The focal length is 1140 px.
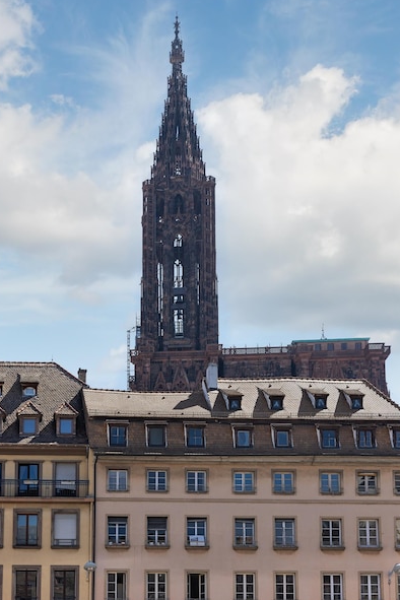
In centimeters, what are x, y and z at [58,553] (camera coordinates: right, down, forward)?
(-982, 1760, 7942)

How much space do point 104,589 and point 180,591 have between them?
5.30 m

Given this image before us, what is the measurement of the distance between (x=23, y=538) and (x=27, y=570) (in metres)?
2.19

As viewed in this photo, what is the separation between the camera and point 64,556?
79422mm

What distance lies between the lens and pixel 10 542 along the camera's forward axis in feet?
260

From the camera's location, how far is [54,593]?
78.7 m

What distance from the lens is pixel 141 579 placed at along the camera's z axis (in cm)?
7987

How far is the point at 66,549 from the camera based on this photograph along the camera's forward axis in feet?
261

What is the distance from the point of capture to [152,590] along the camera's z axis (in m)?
79.8

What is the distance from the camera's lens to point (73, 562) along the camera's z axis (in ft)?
261

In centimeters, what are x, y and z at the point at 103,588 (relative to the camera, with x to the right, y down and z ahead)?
(-672, 1998, 7937)

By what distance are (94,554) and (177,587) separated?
6167mm

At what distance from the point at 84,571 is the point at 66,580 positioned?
1388mm

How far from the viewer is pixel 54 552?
79421 millimetres

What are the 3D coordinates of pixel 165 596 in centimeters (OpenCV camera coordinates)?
(-237, 2062, 7969)

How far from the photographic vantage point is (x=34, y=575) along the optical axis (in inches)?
3110
